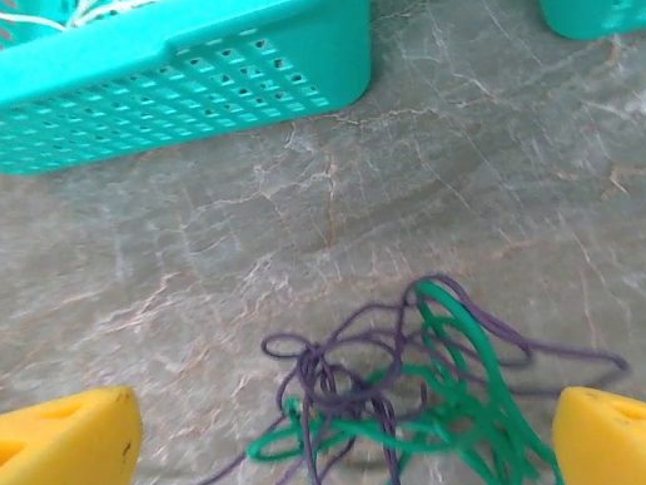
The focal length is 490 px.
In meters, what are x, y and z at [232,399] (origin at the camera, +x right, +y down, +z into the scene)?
(-0.035, 0.061, 0.196)

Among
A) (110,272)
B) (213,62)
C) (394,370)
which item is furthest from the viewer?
(110,272)

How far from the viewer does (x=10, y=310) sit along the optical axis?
0.245 metres

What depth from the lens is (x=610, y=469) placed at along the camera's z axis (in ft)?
0.245

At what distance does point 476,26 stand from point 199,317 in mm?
170

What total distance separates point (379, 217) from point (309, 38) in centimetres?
7.8

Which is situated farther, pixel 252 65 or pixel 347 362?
pixel 347 362

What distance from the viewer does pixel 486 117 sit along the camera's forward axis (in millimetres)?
191

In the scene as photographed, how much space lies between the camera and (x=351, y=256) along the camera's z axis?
195 mm

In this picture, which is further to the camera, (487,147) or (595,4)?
(487,147)

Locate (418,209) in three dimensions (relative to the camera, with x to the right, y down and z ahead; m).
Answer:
(0.038, -0.013, 0.190)

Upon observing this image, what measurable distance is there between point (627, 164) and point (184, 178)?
7.28 inches

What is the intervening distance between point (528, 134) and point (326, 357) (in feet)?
0.379

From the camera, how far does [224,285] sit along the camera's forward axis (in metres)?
0.210

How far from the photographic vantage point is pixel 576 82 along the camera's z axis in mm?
182

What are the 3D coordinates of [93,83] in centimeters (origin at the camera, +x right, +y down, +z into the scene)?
(-5.6, -3.9, 12.1)

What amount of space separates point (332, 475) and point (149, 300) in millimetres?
108

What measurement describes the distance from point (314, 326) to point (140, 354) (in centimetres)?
8.0

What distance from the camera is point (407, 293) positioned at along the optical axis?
184 millimetres

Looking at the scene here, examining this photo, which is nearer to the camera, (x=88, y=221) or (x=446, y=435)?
(x=446, y=435)

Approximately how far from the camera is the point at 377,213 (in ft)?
0.642

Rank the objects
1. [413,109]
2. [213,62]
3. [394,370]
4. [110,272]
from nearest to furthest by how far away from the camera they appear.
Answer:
[213,62] → [394,370] → [413,109] → [110,272]

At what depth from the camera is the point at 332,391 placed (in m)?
0.180
